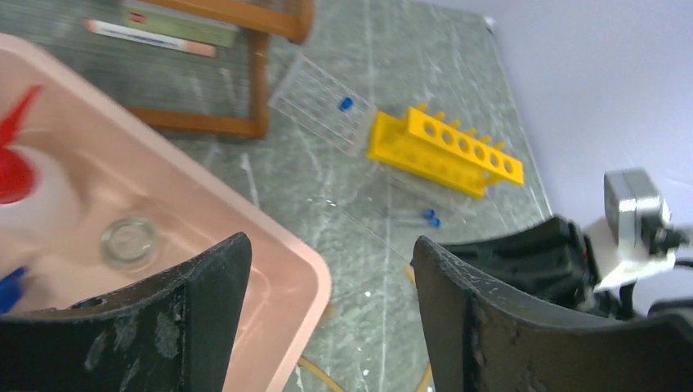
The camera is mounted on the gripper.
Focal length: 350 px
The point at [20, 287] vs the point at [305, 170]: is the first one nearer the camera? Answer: Yes
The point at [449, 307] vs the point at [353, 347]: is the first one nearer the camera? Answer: Yes
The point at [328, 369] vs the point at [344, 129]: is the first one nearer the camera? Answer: Yes
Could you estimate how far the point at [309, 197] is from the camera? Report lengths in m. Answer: 0.458
